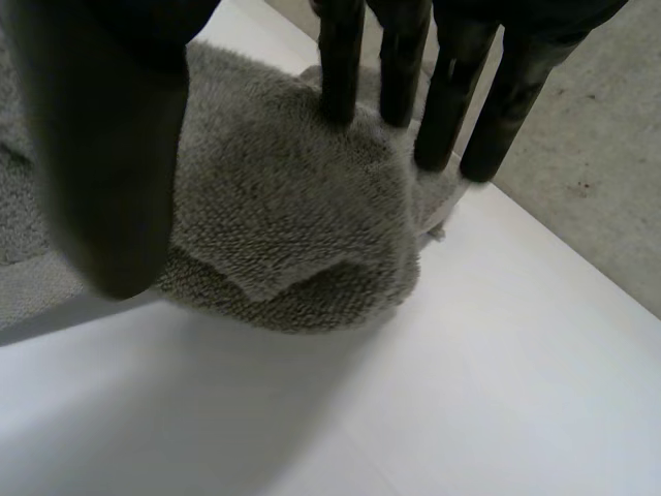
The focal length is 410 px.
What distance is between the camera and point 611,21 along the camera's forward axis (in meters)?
0.510

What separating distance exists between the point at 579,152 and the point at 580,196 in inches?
2.43

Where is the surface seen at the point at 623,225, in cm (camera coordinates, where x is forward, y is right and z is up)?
(54.6, 40.2, 2.6)

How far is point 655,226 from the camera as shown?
1.727ft

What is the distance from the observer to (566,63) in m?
0.545

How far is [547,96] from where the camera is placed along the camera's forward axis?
1.857 feet

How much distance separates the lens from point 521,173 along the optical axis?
1.992ft

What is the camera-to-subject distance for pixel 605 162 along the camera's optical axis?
21.40 inches

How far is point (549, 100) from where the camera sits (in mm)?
567

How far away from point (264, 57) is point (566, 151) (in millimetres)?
444

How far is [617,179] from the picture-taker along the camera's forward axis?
0.540 metres

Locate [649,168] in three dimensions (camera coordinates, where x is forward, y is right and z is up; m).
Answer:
(0.518, 0.414, 0.097)

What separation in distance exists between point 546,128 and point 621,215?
15.5 centimetres

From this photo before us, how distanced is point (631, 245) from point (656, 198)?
0.066 meters

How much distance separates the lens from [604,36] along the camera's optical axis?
0.516 meters

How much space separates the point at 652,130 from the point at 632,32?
0.405 feet

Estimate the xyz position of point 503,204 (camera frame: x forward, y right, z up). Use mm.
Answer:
(576, 251, 58)
